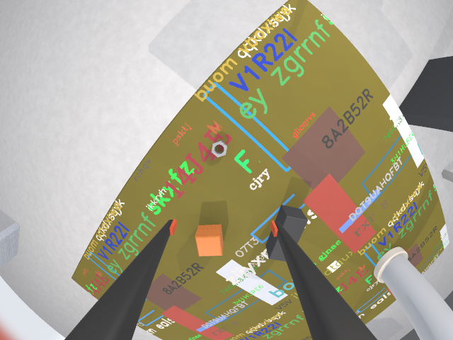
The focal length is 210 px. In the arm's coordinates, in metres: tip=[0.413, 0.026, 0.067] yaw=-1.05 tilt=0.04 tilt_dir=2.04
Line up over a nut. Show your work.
Nut: at (216, 152)
Spot straight below the gripper: (228, 172)
Error right in the picture: about -0.016 m
Error up in the picture: about 0.030 m
Picture right, in the arm's axes = (cos(yaw), sin(yaw)) = (cos(-1.05), sin(-1.05)) = (0.498, -0.867)
Picture up, in the arm's axes = (-sin(yaw), cos(yaw)) = (0.867, 0.498)
Move = error right * picture right + error up * picture up = -0.016 * (0.498, -0.867) + 0.030 * (0.867, 0.498) = (0.018, 0.029) m
Target = tip + move = (0.413, 0.026) + (0.018, 0.029) = (0.431, 0.055) m
Distance to move = sqrt(0.018^2 + 0.029^2) = 0.034 m
Lined up before moving (within 0.02 m)? 0.034 >= 0.02, so no
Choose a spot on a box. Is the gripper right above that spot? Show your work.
Box: at (291, 224)
Spot straight below the gripper: (228, 172)
Error right in the picture: about 0.089 m
Error up in the picture: about -0.060 m
Picture right, in the arm's axes = (cos(yaw), sin(yaw)) = (cos(-1.05), sin(-1.05)) = (0.498, -0.867)
Picture up, in the arm's axes = (-sin(yaw), cos(yaw)) = (0.867, 0.498)
Move = error right * picture right + error up * picture up = 0.089 * (0.498, -0.867) + (-0.060) * (0.867, 0.498) = (-0.008, -0.107) m
Target = tip + move = (0.413, 0.026) + (-0.008, -0.107) = (0.405, -0.081) m
Distance to move = sqrt((-0.008)^2 + (-0.107)^2) = 0.107 m
Lined up (within 0.02 m)? 0.107 >= 0.02, so no
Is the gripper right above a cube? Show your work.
Cube: at (209, 240)
Spot straight below the gripper: (228, 172)
Error right in the picture: about -0.023 m
Error up in the picture: about -0.088 m
Picture right, in the arm's axes = (cos(yaw), sin(yaw)) = (cos(-1.05), sin(-1.05)) = (0.498, -0.867)
Picture up, in the arm's axes = (-sin(yaw), cos(yaw)) = (0.867, 0.498)
Move = error right * picture right + error up * picture up = -0.023 * (0.498, -0.867) + (-0.088) * (0.867, 0.498) = (-0.088, -0.024) m
Target = tip + move = (0.413, 0.026) + (-0.088, -0.024) = (0.325, 0.002) m
Distance to move = sqrt((-0.088)^2 + (-0.024)^2) = 0.091 m
Lined up (within 0.02 m)? 0.091 >= 0.02, so no
